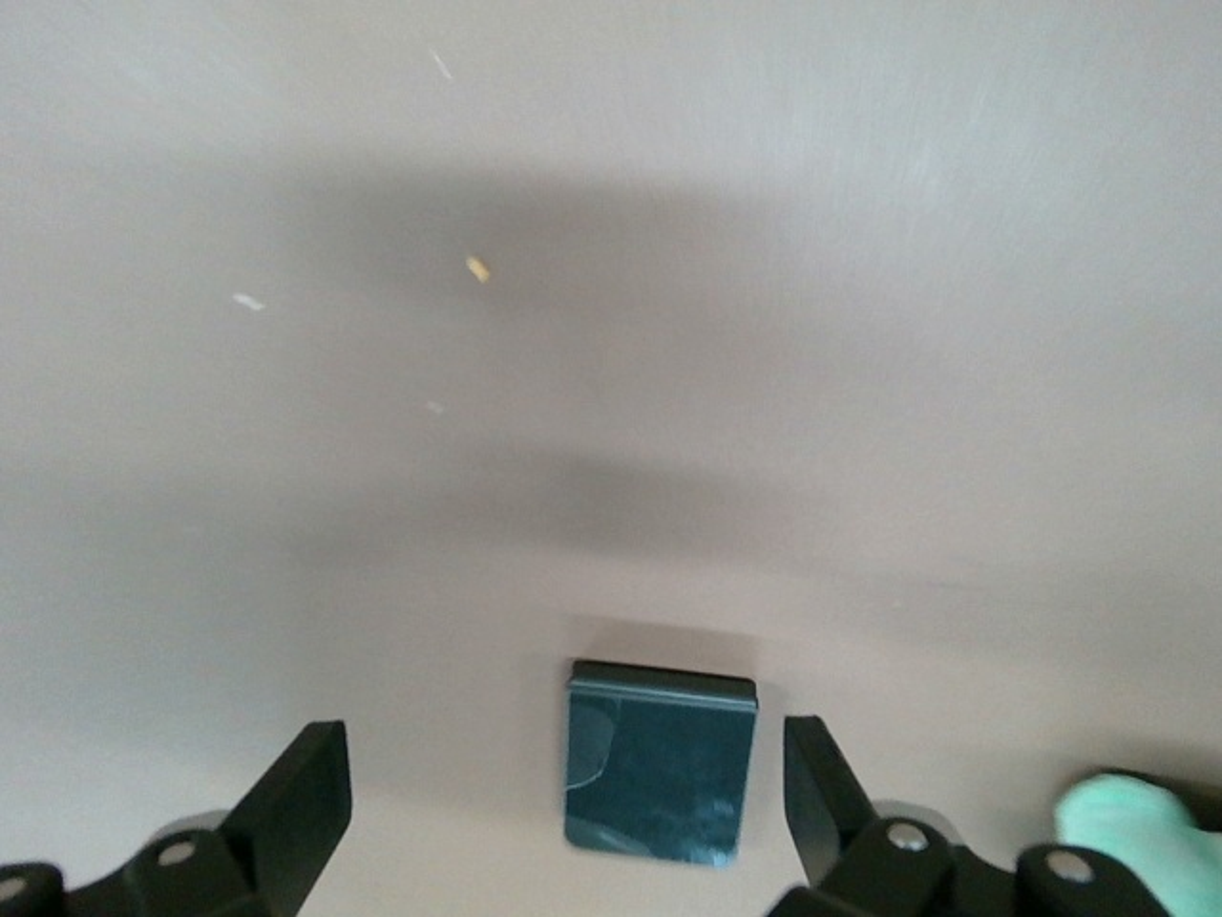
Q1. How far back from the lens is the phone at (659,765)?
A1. about 28.0 cm

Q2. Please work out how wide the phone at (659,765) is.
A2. about 6.9 cm

